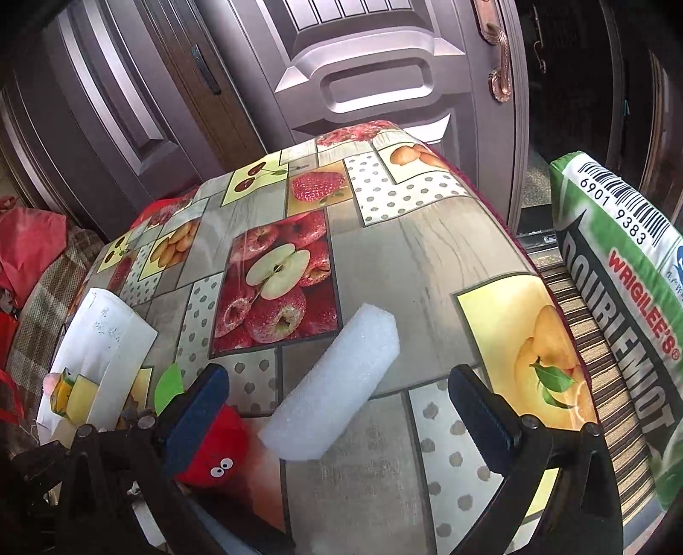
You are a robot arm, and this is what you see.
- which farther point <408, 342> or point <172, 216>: Point <172, 216>
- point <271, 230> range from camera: 29.1 cm
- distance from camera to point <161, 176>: 66.5 cm
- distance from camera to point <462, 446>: 11.7 cm
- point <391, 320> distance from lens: 13.2 cm
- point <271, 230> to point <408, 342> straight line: 20.3 cm
